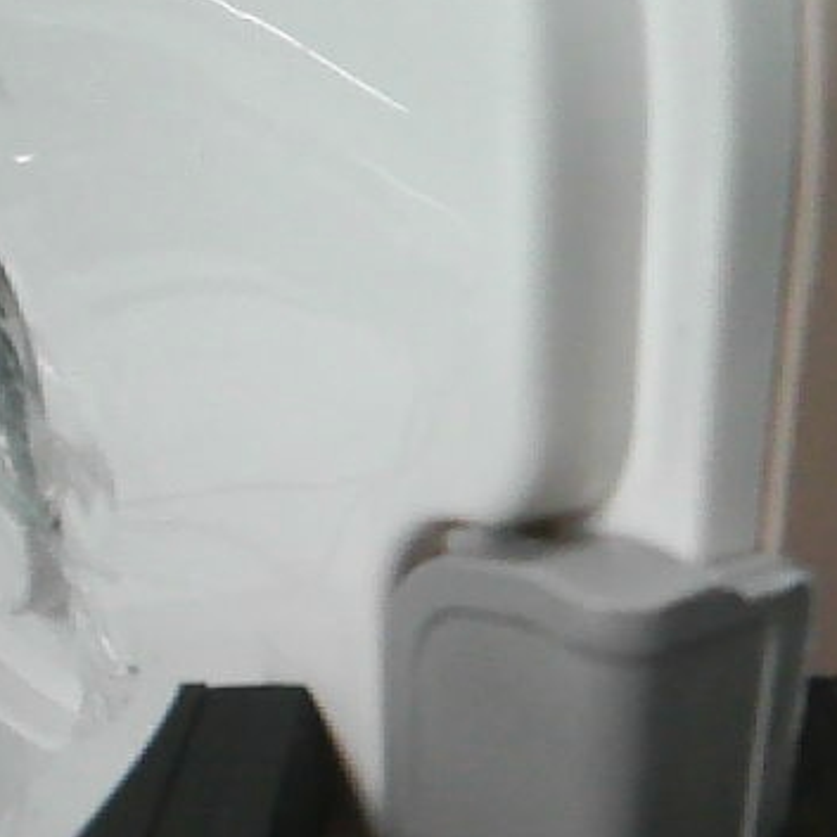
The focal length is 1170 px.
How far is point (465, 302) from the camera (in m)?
0.081
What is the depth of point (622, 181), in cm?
7.6
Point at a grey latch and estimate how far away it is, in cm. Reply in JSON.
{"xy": [593, 693], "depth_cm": 7.5}
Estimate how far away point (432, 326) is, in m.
0.084
